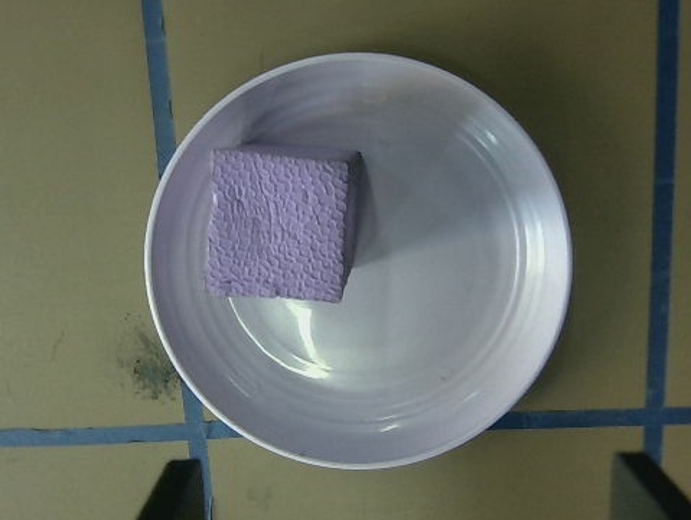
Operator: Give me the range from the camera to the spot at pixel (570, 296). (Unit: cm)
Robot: 33.2 cm.
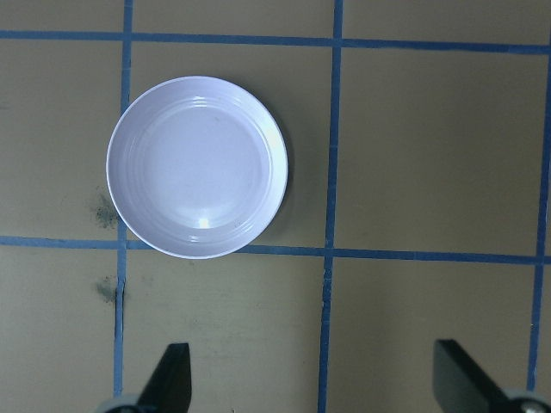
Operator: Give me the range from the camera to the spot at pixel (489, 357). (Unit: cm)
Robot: 45.4 cm.
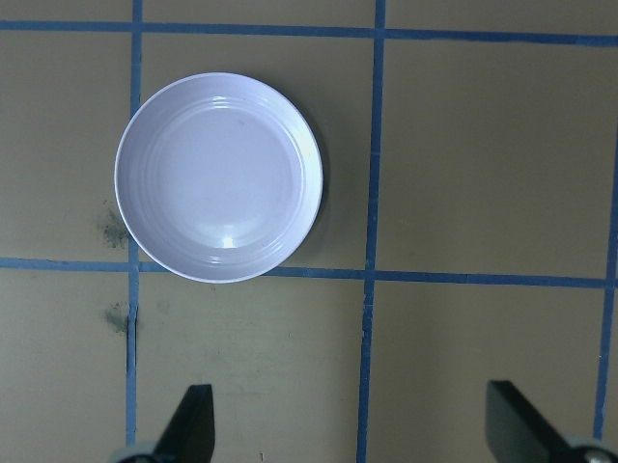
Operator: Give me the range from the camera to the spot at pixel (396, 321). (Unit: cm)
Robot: 44.9 cm.
